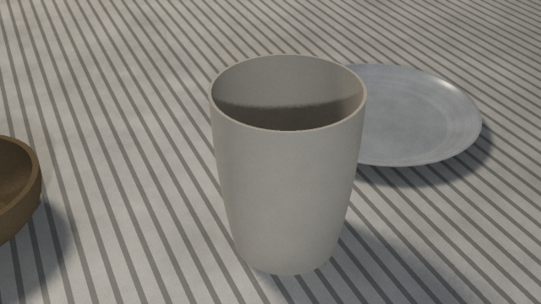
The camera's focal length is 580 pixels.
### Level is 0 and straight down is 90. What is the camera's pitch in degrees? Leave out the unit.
36

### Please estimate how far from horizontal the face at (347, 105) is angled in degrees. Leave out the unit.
88

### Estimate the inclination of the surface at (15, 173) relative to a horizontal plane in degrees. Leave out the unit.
56

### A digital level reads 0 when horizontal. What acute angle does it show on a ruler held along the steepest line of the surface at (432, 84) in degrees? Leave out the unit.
28

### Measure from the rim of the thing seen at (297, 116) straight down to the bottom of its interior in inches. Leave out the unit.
4.1

